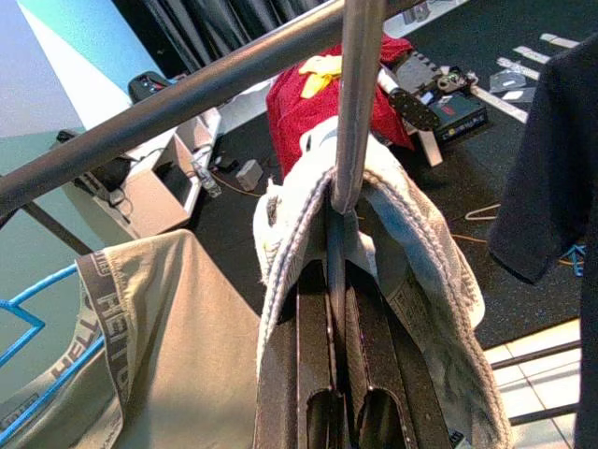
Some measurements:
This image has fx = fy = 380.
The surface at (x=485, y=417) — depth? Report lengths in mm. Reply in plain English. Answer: The depth is 100 mm.
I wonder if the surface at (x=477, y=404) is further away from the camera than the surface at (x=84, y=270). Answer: no
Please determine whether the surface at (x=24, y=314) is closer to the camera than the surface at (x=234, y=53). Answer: no
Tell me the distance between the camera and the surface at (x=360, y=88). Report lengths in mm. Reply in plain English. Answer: It's roughly 63 mm from the lens.
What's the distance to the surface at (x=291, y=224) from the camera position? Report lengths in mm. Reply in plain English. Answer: I'd say 84 mm.
